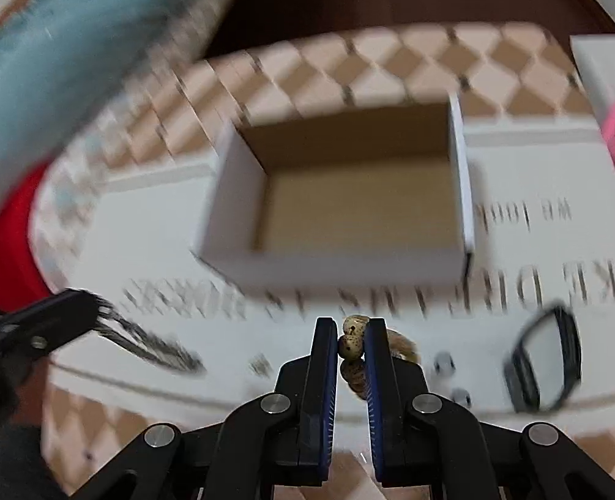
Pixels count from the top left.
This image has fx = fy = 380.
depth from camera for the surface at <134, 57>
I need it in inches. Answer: 20.4
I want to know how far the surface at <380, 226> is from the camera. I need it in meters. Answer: 0.291
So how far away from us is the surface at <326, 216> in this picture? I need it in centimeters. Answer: 31.1
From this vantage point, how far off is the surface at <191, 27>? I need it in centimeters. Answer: 60.3
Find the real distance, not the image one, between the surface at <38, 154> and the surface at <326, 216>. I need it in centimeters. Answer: 42.8
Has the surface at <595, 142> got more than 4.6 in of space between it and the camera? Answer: yes
